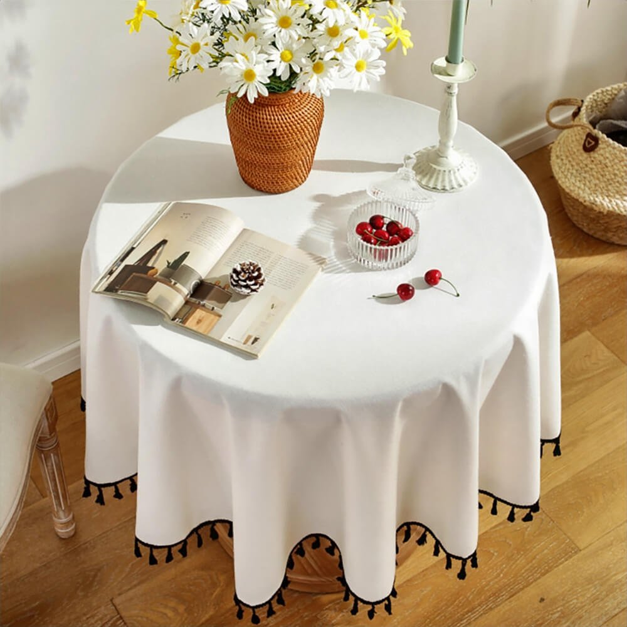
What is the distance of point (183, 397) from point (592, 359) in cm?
125

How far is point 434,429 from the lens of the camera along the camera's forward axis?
121 cm

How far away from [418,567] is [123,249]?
90 centimetres

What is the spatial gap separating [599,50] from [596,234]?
0.65 meters

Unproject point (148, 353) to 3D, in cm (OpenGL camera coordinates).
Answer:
(-24, -6, -117)

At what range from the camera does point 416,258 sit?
132cm

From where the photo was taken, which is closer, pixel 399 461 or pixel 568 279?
pixel 399 461

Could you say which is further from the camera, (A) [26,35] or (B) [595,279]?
(B) [595,279]

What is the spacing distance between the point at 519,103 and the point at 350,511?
1.70 metres

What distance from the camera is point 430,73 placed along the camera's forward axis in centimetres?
220

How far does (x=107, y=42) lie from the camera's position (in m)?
1.62

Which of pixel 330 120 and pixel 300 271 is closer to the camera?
pixel 300 271

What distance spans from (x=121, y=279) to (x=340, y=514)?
1.65ft

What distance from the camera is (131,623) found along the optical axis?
1.59m

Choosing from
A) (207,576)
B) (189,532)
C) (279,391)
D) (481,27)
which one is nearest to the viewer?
(279,391)

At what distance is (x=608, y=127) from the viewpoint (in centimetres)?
231

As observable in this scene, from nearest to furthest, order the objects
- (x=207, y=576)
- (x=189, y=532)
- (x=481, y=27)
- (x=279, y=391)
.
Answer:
(x=279, y=391) < (x=189, y=532) < (x=207, y=576) < (x=481, y=27)

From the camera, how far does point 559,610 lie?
5.26 feet

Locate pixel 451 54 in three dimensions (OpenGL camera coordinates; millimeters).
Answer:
(233, 438, -1366)

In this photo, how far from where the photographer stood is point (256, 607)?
1315 millimetres

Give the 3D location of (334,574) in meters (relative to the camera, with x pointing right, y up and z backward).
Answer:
(0.04, -0.51, -1.58)

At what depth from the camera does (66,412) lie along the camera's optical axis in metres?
1.96

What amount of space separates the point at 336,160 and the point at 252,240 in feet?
0.92
